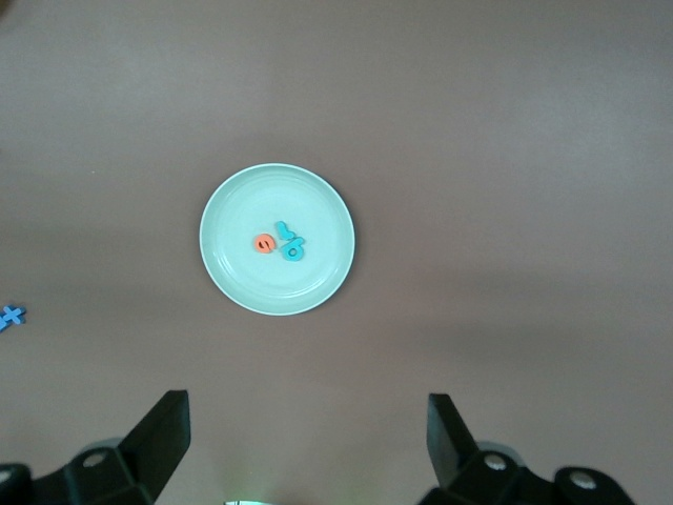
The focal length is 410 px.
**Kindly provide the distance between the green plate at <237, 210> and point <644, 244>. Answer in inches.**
21.3 inches

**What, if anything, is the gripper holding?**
The gripper isn't holding anything.

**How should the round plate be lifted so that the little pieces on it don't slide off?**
Keep it level and lift gently

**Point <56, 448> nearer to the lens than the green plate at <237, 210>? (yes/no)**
No

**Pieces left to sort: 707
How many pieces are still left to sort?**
There are 707 pieces left to sort.

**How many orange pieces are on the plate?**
There is one orange piece on the plate.

